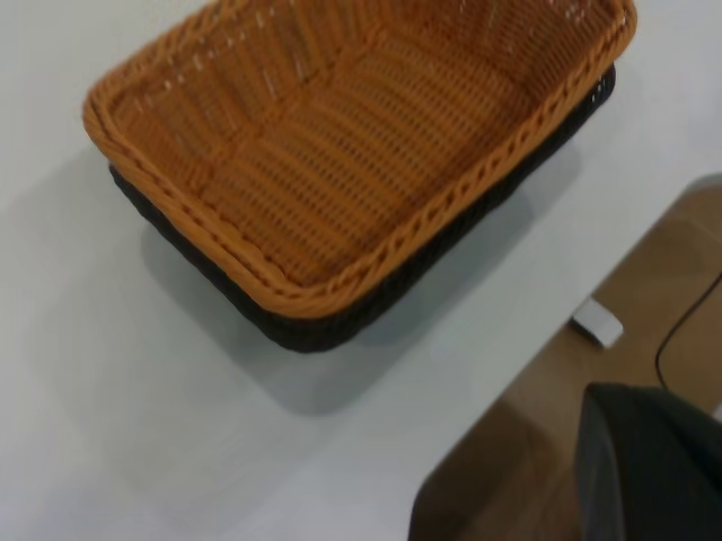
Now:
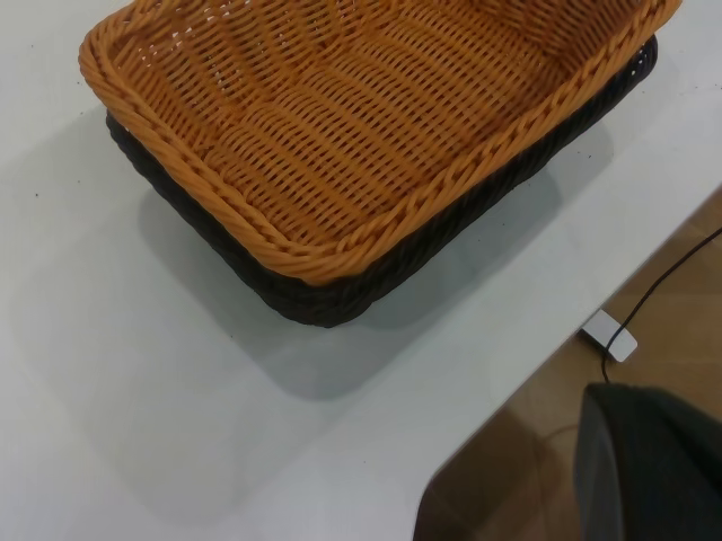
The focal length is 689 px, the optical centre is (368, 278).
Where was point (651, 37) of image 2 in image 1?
[608, 67]
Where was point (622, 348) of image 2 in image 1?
[607, 333]
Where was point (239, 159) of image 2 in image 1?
[234, 195]
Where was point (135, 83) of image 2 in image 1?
[135, 135]
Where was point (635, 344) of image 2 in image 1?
[621, 328]
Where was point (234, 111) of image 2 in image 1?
[226, 148]
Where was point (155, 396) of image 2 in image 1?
[166, 417]
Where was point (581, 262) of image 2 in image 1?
[554, 272]
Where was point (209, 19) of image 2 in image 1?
[198, 67]
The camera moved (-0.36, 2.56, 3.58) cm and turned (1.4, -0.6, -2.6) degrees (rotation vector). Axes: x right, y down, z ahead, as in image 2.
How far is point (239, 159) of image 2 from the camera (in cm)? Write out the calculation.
Same point in image 1: (234, 195)
Lens distortion: small
Without the rotation = (234, 195) rotated by (-1.4, 0.6, 2.6) degrees = (245, 206)
Disparity in y = 206 - 159 = 47 px
Pixels from centre = 206 - 278 = -72 px
Depth = (focal length · move down - pixels from centre · move ahead) / disparity = (689 · 2.56 - (-72) · 3.58) / 47 = (1763.84 - (-257.76)) / 47 = 2021.6 / 47 = 43.0 cm
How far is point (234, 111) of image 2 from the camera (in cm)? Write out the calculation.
Same point in image 1: (226, 148)
Lens distortion: small
Without the rotation = (226, 148) rotated by (-1.4, 0.6, 2.6) degrees = (240, 160)
Disparity in y = 160 - 111 = 49 px
Pixels from centre = 160 - 278 = -118 px
Depth = (focal length · move down - pixels from centre · move ahead) / disparity = (689 · 2.56 - (-118) · 3.58) / 49 = (1763.84 - (-422.44)) / 49 = 2186.28 / 49 = 44.6 cm
